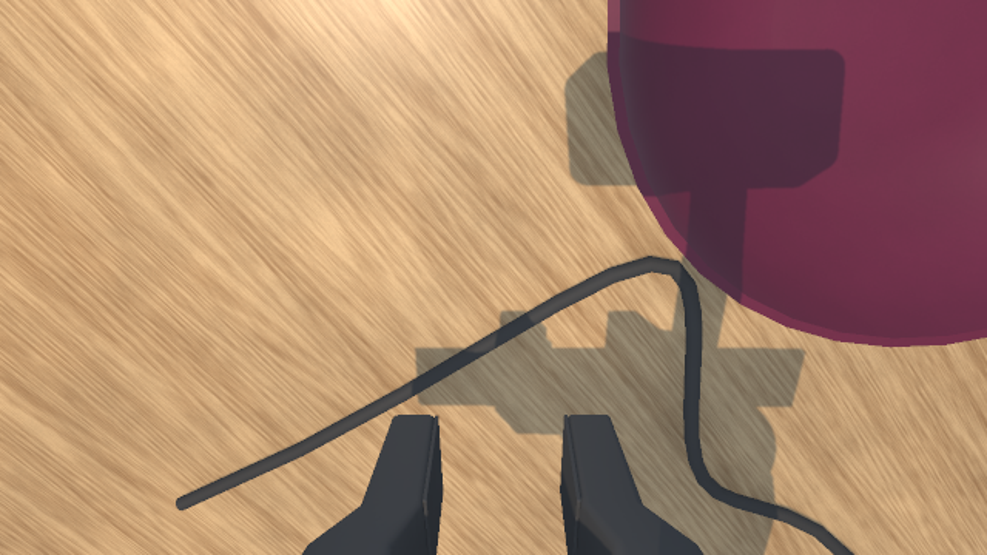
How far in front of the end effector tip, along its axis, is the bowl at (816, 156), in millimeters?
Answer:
87
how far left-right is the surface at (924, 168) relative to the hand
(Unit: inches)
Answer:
right: 5.3
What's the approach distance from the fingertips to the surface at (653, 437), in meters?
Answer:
0.084
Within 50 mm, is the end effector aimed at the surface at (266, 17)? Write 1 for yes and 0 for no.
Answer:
0
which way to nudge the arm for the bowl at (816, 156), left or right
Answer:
right
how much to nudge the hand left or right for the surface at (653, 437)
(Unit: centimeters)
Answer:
right: 6.2
